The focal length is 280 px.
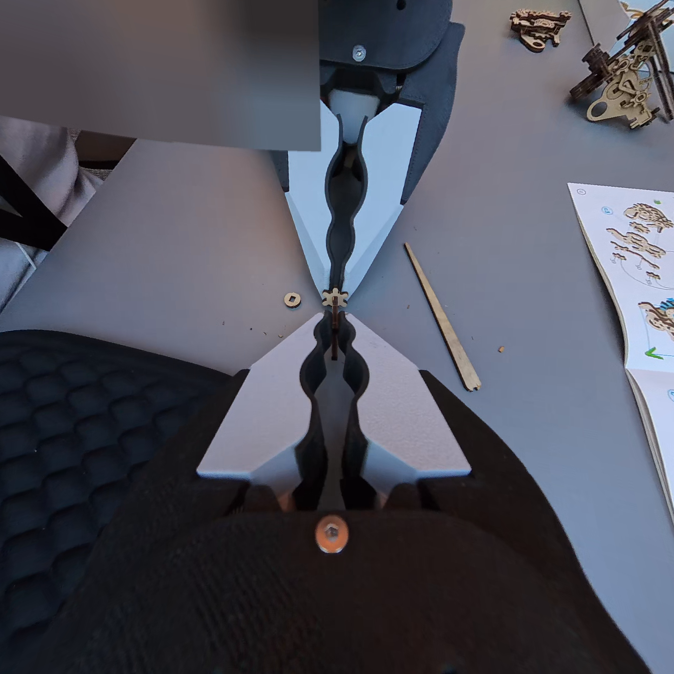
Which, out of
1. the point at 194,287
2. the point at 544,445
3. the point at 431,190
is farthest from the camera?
the point at 431,190

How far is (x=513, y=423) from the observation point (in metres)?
0.15

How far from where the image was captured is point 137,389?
0.440ft

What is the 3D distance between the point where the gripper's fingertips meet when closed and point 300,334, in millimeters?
44

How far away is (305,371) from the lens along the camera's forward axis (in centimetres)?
9.4

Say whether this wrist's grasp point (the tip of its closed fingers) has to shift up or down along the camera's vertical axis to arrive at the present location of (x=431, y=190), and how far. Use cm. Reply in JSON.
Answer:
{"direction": "up", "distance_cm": 10.0}

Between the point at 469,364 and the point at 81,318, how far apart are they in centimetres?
22.8

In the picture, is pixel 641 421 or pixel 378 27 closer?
pixel 378 27

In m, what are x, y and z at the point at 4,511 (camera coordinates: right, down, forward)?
(-0.135, 0.071, 0.114)

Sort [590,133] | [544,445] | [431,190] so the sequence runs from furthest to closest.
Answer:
[590,133], [431,190], [544,445]

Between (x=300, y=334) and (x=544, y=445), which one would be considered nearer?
(x=300, y=334)

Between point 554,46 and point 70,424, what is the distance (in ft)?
1.74

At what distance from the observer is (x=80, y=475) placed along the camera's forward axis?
12.1 centimetres

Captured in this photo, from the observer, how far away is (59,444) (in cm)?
12.5

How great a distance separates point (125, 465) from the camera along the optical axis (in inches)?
4.83

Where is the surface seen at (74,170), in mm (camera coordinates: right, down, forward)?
(-208, -132, 225)

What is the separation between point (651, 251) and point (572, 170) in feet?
0.29

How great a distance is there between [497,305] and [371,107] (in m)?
0.13

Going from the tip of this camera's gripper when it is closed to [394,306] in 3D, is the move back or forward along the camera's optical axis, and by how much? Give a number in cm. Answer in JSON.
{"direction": "forward", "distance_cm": 2.4}

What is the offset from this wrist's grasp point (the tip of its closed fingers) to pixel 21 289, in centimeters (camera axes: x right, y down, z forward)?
(-19.2, -1.6, 2.1)

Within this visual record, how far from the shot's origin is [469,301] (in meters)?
0.18

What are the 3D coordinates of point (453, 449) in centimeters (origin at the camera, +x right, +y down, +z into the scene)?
(2.8, 2.7, 6.9)

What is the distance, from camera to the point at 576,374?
0.532 feet

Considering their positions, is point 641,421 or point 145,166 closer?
point 641,421

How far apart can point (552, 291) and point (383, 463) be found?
0.18 m

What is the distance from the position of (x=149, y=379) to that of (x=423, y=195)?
0.22m

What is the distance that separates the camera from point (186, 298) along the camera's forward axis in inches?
6.89
